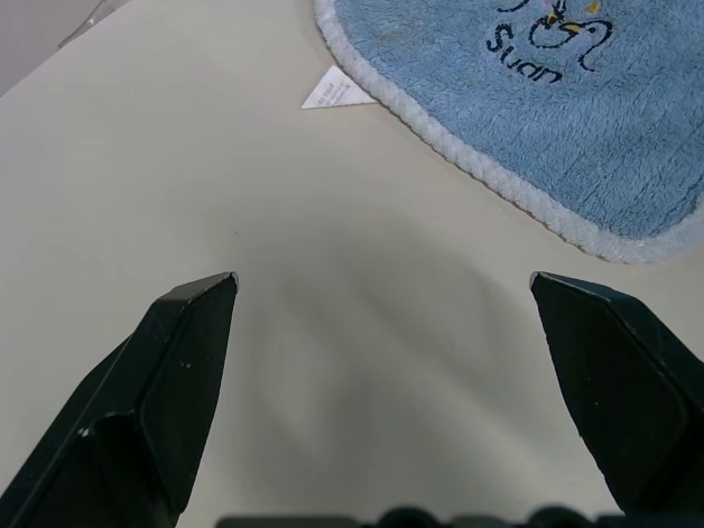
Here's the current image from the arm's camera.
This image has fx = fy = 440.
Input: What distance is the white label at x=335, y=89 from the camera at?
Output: It's roughly 20.2 centimetres from the lens.
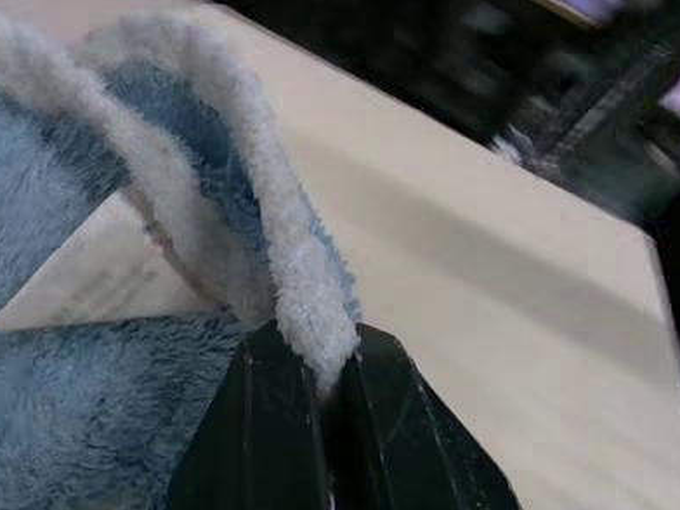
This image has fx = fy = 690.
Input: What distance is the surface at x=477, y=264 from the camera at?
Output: It's roughly 44.4 centimetres from the lens.
